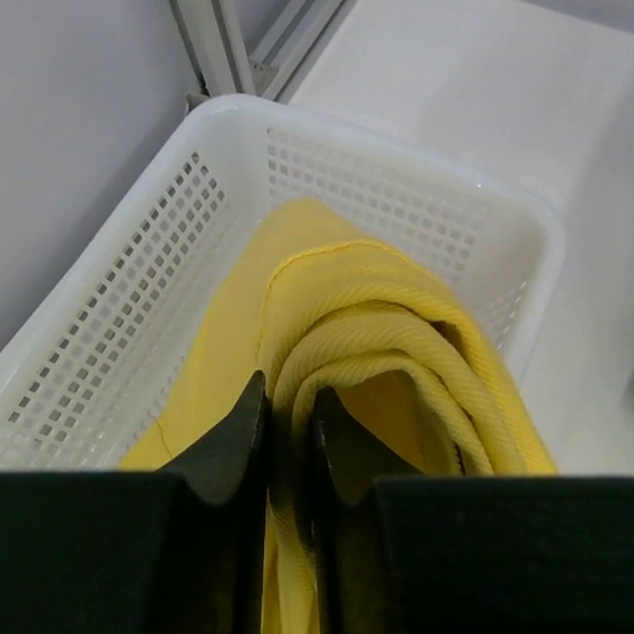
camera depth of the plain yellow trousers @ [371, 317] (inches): 4.9
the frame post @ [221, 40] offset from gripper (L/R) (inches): left by 2.0
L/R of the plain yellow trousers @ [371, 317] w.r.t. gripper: right
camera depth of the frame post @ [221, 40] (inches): 14.2
